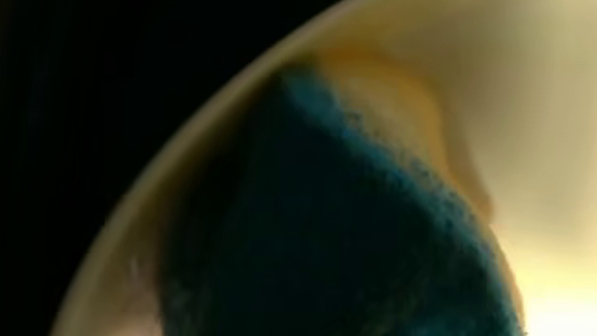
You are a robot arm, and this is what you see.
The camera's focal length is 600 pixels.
Which is closer: pixel (509, 195), pixel (225, 212)?
Answer: pixel (225, 212)
What's the distance to pixel (461, 245) from the camera position, in inches? Round it.
Answer: 4
Quick one: depth of pixel (495, 257), in inches? Round it.
Answer: 4
what depth is pixel (4, 22) at
In inches, please. Round it.
Answer: 3
please estimate depth for pixel (439, 215)
In inches, please. Round it.
Answer: 4
From the camera, how far is pixel (24, 112), in inches? Round it.
Answer: 4
